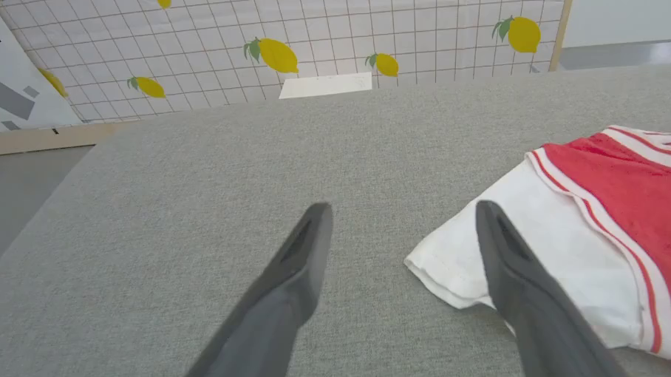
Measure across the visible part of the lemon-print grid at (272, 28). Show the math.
Actual span: about 126.9 cm
Endpoints: (9, 28), (558, 28)
Span in the image = 558 - 9 = 549 px
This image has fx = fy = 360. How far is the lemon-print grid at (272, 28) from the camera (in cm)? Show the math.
Depth = focal length * actual span / span in the image = 360 * 126.9 / 549 = 83.2 cm
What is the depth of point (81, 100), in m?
0.907
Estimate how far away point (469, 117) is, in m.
0.339
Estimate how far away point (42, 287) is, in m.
0.246
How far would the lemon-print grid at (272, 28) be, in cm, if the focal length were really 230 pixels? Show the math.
Depth = focal length * actual span / span in the image = 230 * 126.9 / 549 = 53.2 cm
